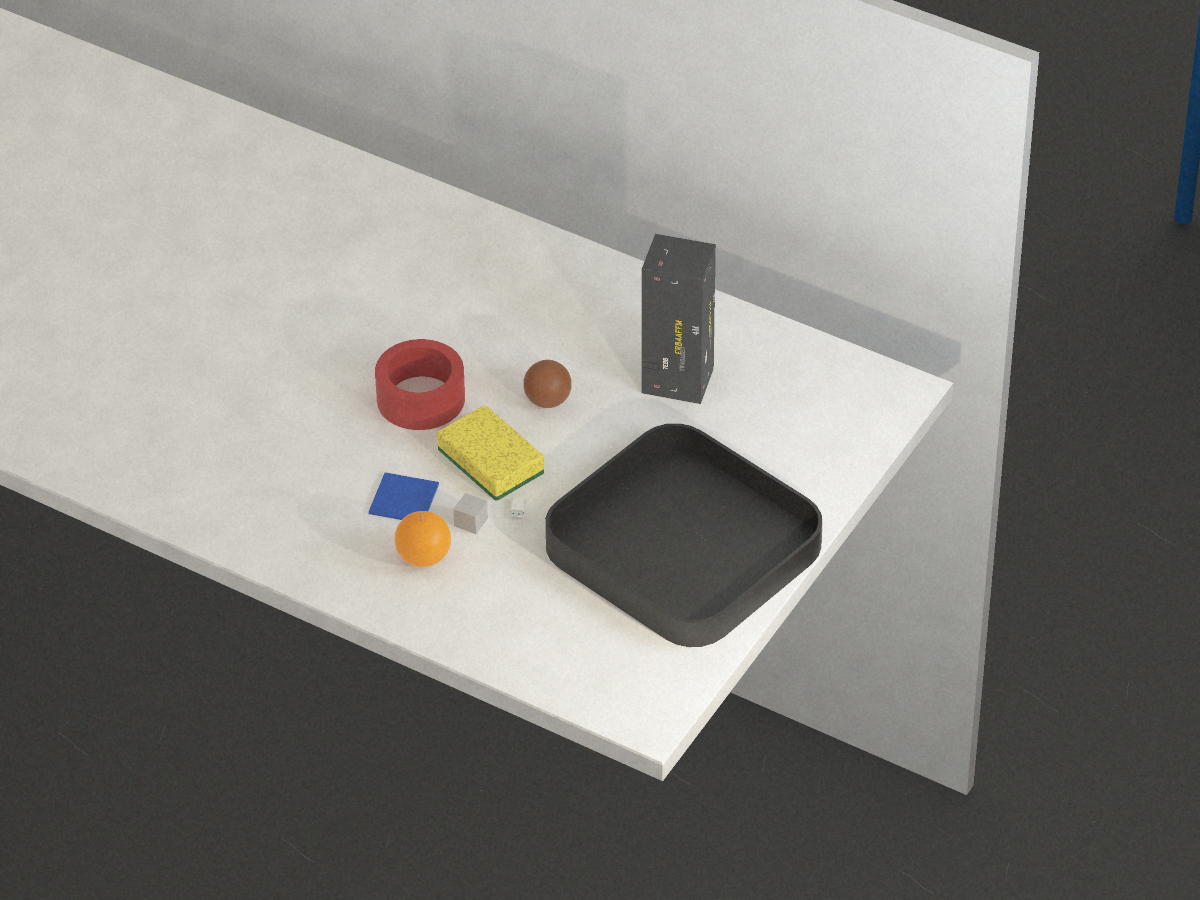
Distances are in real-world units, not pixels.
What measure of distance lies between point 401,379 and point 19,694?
1.093m

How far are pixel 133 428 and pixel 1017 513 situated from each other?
5.254 ft

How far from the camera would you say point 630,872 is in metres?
5.324

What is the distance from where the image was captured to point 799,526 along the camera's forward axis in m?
4.552

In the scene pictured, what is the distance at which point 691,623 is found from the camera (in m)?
4.399

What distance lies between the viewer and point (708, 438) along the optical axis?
460.0cm

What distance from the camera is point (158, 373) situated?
186.67 inches

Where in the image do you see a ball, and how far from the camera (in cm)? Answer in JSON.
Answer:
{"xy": [547, 383], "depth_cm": 465.4}

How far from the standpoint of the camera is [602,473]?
4571mm

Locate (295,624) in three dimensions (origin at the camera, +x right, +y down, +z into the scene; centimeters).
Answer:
(-42.9, 24.6, 564.4)

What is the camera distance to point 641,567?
14.792 ft

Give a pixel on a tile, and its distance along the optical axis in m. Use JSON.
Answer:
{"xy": [402, 496], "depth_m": 4.589}

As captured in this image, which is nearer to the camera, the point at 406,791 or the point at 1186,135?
the point at 406,791

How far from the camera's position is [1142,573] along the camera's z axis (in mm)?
5701

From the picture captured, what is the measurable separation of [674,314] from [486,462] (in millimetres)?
275

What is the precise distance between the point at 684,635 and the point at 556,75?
0.859 meters

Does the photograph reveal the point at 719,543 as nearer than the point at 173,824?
Yes

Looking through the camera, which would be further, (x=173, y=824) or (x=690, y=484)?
(x=173, y=824)

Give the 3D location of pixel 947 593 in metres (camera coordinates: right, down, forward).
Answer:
(0.449, 0.185, 5.168)
